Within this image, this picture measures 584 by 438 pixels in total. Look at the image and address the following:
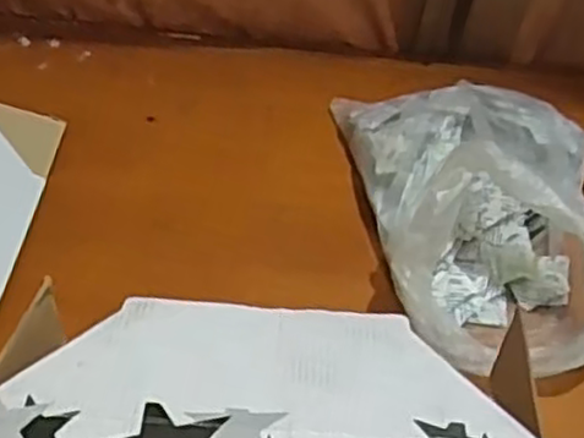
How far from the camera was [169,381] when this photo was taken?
0.410 metres

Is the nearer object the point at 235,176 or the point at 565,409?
the point at 565,409

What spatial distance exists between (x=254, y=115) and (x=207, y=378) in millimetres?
354

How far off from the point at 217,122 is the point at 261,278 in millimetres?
152

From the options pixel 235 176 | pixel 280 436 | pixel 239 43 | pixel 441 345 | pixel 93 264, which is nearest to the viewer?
pixel 280 436

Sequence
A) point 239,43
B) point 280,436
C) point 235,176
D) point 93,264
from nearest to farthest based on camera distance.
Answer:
1. point 280,436
2. point 93,264
3. point 235,176
4. point 239,43

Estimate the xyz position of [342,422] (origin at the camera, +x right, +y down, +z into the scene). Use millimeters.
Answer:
(24, 99, 400)

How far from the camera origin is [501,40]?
0.783 m

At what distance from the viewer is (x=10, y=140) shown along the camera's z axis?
66.4 centimetres

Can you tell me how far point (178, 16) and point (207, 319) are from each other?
43.1 centimetres

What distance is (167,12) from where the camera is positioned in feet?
2.578

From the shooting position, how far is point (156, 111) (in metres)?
0.718

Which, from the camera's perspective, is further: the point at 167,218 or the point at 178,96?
the point at 178,96

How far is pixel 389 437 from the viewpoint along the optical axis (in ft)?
1.301

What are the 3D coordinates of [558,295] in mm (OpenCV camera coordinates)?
(200, 57, 615)

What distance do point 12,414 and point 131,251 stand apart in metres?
0.252

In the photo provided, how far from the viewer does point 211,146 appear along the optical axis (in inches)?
27.54

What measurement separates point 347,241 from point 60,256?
21.9cm

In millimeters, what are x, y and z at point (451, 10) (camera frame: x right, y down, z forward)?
(144, -190, 749)

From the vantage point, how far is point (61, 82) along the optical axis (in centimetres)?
73.2

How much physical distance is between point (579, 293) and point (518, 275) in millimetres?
46

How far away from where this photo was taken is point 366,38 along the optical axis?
79.8 cm
